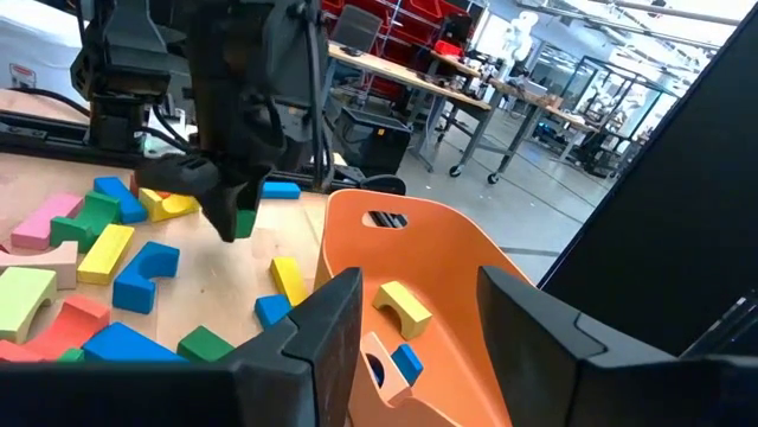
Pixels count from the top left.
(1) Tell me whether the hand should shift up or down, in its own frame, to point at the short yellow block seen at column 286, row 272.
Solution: down
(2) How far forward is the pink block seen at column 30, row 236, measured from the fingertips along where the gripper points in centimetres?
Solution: approximately 20.5 cm
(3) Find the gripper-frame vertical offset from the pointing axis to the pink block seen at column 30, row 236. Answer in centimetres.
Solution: 7.7 cm down
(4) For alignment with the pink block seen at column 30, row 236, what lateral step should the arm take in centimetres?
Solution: 31.5 cm to the left
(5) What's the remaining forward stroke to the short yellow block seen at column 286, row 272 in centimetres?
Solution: approximately 27.0 cm
